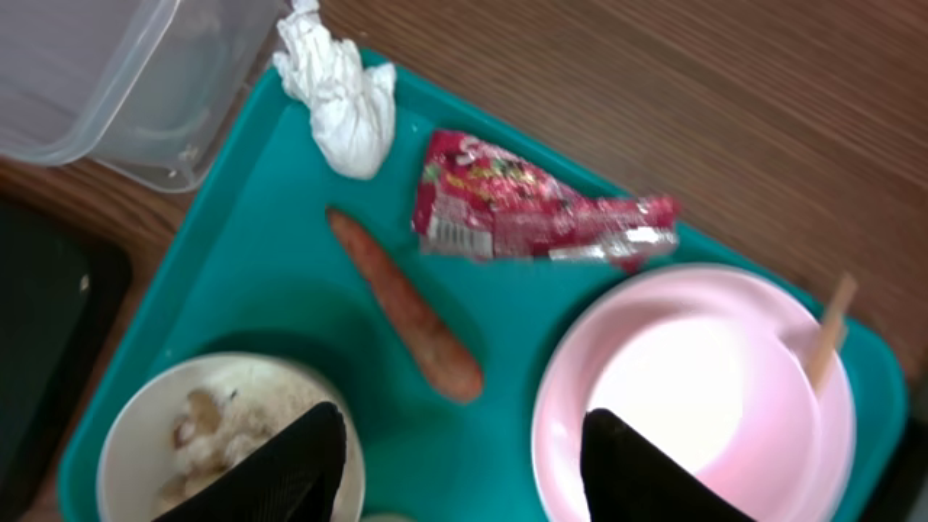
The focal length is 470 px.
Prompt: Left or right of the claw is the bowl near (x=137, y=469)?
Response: Left.

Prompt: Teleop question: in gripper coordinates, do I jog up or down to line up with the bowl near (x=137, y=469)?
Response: Down.

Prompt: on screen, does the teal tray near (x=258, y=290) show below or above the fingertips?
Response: Above.

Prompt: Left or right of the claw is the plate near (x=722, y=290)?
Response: Right.

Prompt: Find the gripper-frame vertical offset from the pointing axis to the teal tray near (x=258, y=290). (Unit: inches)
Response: Down 2.2 inches.

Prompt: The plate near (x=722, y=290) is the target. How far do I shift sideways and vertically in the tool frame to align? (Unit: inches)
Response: Right 5.7 inches and down 2.3 inches.

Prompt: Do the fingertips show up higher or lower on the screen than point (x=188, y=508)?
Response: Higher.

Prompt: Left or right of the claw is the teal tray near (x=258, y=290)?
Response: Left.

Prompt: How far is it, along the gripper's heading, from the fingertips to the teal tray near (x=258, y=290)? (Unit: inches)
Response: 6.1 inches.

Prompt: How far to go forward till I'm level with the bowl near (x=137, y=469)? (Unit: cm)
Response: 8.9 centimetres.

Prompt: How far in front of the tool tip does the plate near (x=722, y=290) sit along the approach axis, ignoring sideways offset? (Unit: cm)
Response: 16.1 centimetres.

